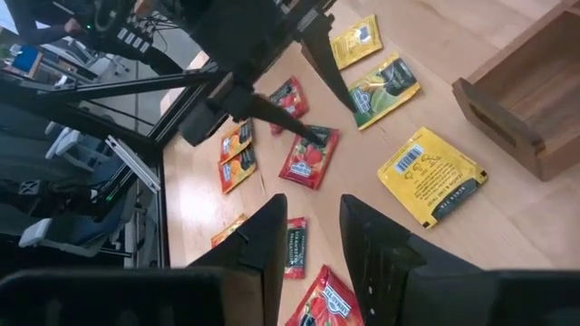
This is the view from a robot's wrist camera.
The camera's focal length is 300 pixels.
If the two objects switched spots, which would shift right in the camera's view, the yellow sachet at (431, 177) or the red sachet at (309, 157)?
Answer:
the red sachet
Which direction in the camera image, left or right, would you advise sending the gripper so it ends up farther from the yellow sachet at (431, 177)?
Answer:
left
